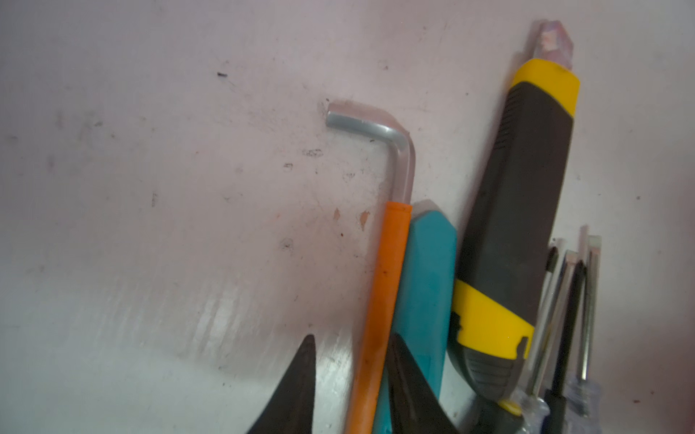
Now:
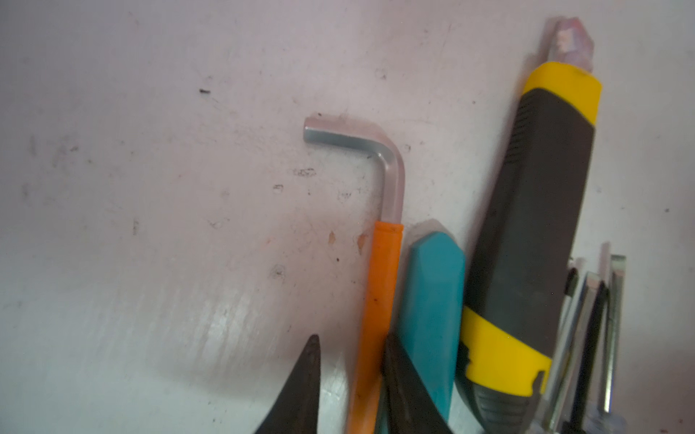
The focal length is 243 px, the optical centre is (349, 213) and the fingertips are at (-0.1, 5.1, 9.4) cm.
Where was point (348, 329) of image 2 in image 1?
[351, 300]
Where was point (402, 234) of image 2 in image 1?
[411, 213]
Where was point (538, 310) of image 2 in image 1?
[522, 280]
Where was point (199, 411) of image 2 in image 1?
[203, 387]
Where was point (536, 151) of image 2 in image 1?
[522, 138]
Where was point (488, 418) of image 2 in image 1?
[476, 379]
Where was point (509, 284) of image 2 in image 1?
[497, 256]
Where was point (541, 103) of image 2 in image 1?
[526, 96]
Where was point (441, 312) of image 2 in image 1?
[435, 284]
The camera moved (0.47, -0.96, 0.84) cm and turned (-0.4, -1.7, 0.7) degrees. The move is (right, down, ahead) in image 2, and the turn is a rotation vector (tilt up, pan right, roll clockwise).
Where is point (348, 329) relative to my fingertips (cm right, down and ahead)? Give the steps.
In image 1: (351, 300)
Lens distortion: small
Without the rotation = (351, 300) rotated by (0.4, 1.7, -0.7) degrees = (359, 298)
Shift in y = 298 - 329 = -31 px
Pixels from centre = 298 - 213 = 85 px
Depth = (focal length · move down - pixels from centre · move ahead) / shift = (243 · (-0.96) - 85 · 0.84) / (-31) = (-233.28 - 71.4) / (-31) = -304.68 / (-31) = 9.8 cm
Right of the camera ≈ 0.0 cm
Down from the camera ≈ 4.4 cm
From the fingertips = (right, down, depth) - fingertips = (0.0, 4.4, 9.8) - (-0.1, 5.1, 9.4) = (0.1, -0.7, 0.4) cm
Between the fingers? maybe
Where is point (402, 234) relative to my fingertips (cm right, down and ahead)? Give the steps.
In image 1: (411, 213)
Lens distortion: small
Without the rotation = (411, 213) rotated by (0.4, 1.7, -0.7) degrees = (419, 210)
Shift in y = 210 - 234 = -24 px
Pixels from centre = 210 - 213 = -3 px
Depth = (focal length · move down - pixels from centre · move ahead) / shift = (243 · (-0.96) - (-3) · 0.84) / (-24) = (-233.28 - (-2.52)) / (-24) = -230.76 / (-24) = 9.6 cm
Right of the camera = (x - centre x) · depth / focal length = (402 - 349) · 9.6 / 243 = 2.1 cm
Down from the camera = (y - centre y) · depth / focal length = (234 - 213) · 9.6 / 243 = 0.8 cm
From the fingertips = (right, down, depth) - fingertips = (2.1, 0.8, 9.6) - (-0.1, 5.1, 9.4) = (2.2, -4.3, 0.2) cm
Between the fingers? no
